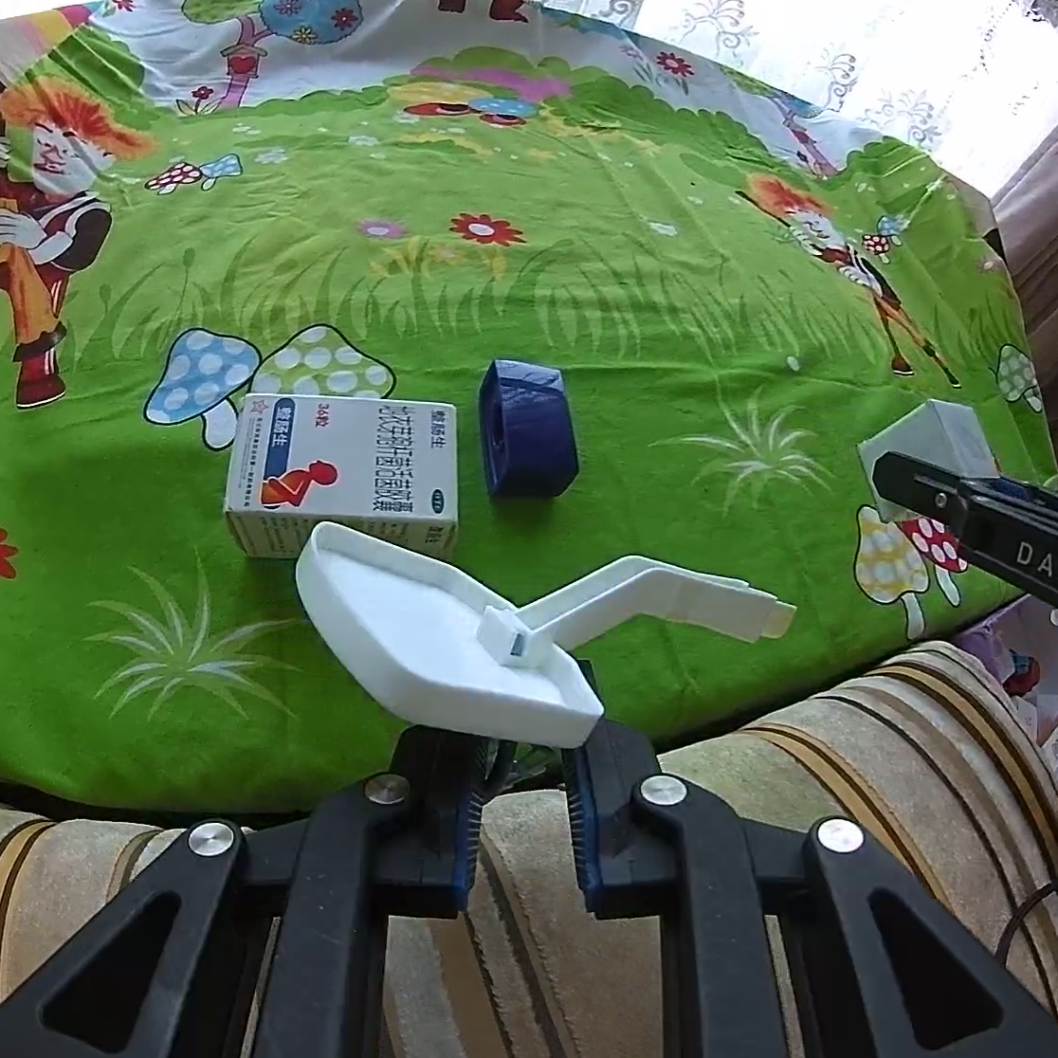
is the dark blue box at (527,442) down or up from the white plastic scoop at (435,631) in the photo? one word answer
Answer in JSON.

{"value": "up"}

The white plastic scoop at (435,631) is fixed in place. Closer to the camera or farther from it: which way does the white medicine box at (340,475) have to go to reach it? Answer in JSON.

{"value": "closer"}

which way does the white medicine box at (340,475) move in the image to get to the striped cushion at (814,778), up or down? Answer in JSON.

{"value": "down"}

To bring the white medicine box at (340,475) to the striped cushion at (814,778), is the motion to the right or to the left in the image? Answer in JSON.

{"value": "right"}

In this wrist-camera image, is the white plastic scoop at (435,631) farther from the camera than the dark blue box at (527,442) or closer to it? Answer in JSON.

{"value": "closer"}

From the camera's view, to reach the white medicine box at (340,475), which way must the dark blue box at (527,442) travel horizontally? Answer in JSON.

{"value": "left"}

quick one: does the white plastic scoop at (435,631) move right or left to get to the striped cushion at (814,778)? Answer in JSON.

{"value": "right"}

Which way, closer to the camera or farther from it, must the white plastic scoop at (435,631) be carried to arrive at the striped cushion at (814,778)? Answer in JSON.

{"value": "farther"}

